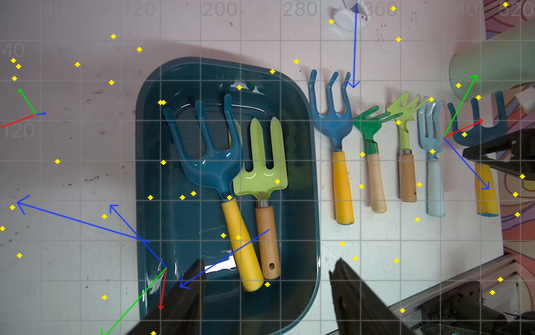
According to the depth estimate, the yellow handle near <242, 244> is 214 mm from the camera.
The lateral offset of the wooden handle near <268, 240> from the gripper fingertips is 1 mm right.
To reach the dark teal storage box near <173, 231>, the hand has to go left.
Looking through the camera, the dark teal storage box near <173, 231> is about 206 mm away.
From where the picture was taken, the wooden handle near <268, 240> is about 221 mm away.
